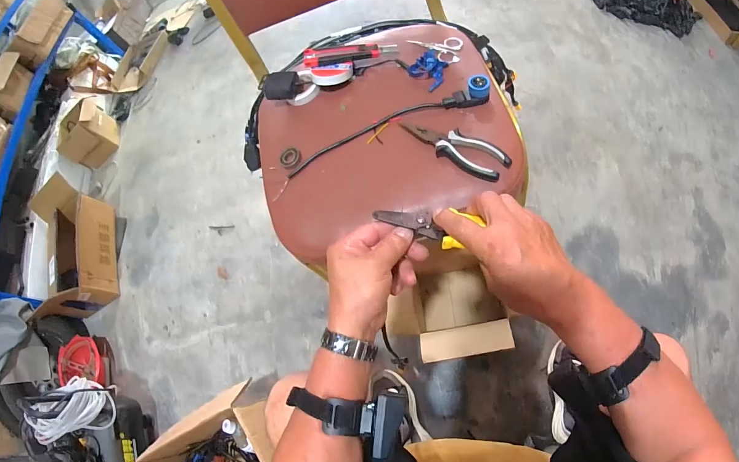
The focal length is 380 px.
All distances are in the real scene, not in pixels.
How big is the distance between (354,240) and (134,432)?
1.042 m

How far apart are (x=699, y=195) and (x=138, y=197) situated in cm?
190.3

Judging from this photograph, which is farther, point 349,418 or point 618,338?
point 349,418

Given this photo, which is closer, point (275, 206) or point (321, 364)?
point (321, 364)

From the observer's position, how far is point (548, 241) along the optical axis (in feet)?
1.057

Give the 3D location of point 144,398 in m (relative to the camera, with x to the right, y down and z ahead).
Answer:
(-0.804, 0.543, 1.052)

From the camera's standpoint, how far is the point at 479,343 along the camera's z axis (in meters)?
0.747

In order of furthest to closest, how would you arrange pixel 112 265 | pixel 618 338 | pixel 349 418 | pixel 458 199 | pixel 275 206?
pixel 112 265, pixel 275 206, pixel 458 199, pixel 349 418, pixel 618 338

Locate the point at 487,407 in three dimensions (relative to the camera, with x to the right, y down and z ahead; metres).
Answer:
(0.270, 0.408, 0.783)

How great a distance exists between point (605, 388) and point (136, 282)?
4.625 feet

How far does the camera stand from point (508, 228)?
32.4 cm

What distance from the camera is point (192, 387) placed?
3.248 ft

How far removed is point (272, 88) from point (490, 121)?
0.348 metres

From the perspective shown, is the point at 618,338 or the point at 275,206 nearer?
the point at 618,338

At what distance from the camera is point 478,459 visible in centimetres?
52.4

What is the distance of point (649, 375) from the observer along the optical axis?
24.5 cm

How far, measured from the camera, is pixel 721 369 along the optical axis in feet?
2.004

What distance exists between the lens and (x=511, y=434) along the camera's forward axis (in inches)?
29.44

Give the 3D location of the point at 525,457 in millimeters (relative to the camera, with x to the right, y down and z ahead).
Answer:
(252, 372, 507)

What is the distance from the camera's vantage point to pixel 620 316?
0.276 meters

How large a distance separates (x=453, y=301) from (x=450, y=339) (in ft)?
0.375

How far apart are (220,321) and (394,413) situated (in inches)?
33.29

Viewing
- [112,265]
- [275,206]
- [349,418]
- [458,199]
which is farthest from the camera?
[112,265]
